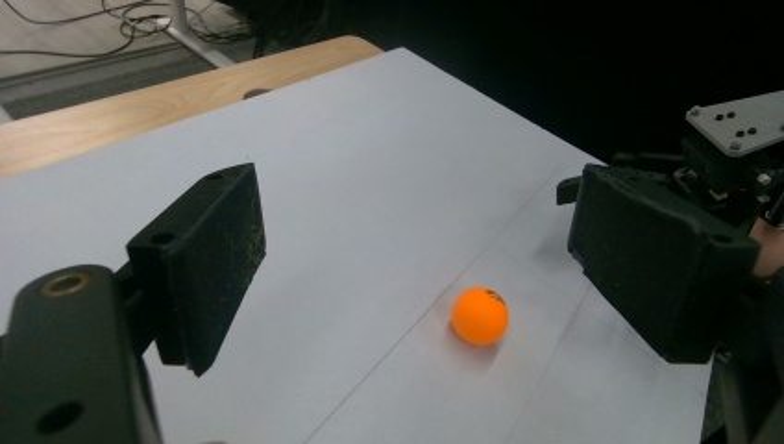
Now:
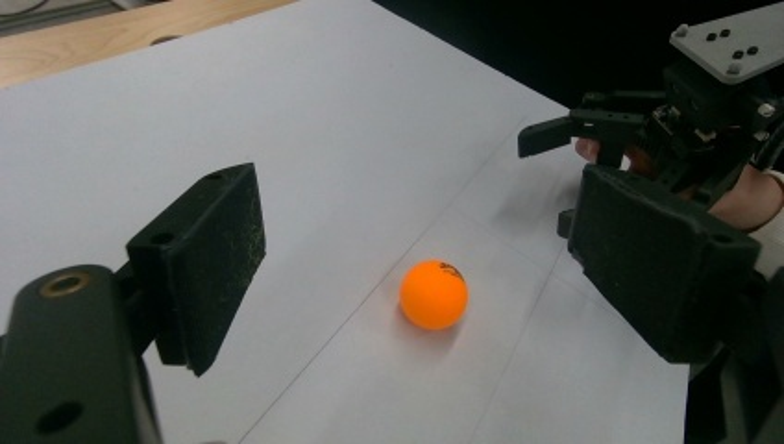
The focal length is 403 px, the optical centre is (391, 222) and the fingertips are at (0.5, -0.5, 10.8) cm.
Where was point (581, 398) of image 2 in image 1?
[606, 412]
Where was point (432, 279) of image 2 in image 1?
[479, 303]
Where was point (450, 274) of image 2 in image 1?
[495, 300]
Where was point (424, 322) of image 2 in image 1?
[472, 338]
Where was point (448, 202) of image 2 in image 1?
[491, 240]
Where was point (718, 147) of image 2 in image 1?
[729, 204]
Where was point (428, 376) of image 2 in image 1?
[473, 383]
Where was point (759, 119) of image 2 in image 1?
[759, 185]
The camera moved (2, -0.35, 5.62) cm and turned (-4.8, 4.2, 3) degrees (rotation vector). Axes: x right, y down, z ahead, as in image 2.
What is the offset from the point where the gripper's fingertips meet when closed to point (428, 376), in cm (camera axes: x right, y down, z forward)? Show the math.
Match in image 1: (473, 383)
Lens distortion: small
Without the rotation = (473, 383) rotated by (4.8, -4.2, -3) degrees = (448, 340)
Shift in y = 340 - 376 = -36 px
Pixels from centre = 340 - 222 = 118 px
Depth = (focal length · move down - pixels from centre · move ahead) / shift = (403 · (-0.35) - 118 · 5.62) / (-36) = (-141.05 - 663.16) / (-36) = -804.21 / (-36) = 22.3 cm
Right of the camera = (x - centre x) · depth / focal length = (428 - 391) · 22.3 / 403 = 2.0 cm
Down from the camera = (y - centre y) · depth / focal length = (376 - 222) · 22.3 / 403 = 8.5 cm
From the fingertips = (right, down, depth) - fingertips = (2.0, 8.5, 22.3) - (0.5, -0.5, 10.8) = (1.5, 9.0, 11.5) cm
Between the fingers? no
